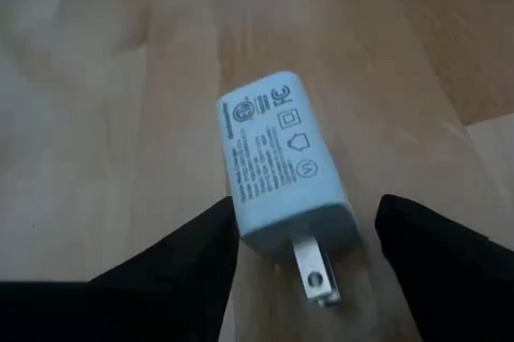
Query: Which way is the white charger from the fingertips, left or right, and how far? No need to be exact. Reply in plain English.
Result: Maybe 8 millimetres to the left.
